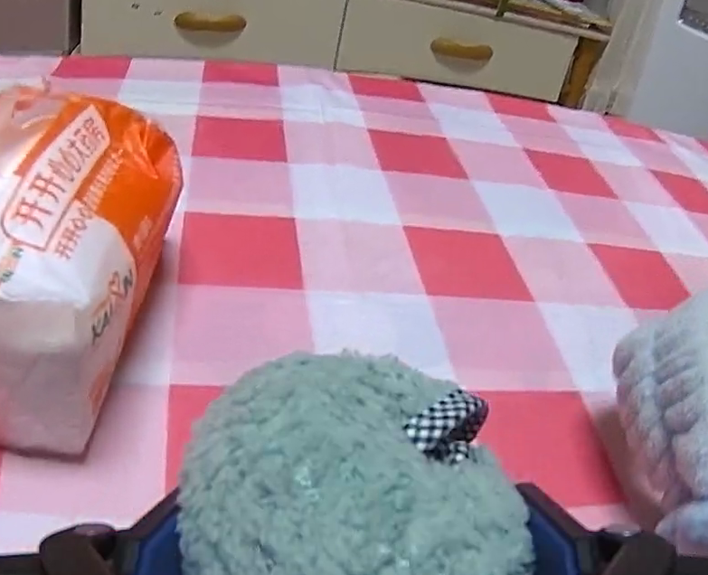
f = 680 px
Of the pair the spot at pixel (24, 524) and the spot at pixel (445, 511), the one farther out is the spot at pixel (24, 524).
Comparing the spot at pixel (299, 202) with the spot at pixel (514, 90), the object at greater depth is the spot at pixel (514, 90).
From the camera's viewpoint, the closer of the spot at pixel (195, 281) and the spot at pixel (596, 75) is the spot at pixel (195, 281).
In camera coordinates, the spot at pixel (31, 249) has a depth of 16.3 cm.
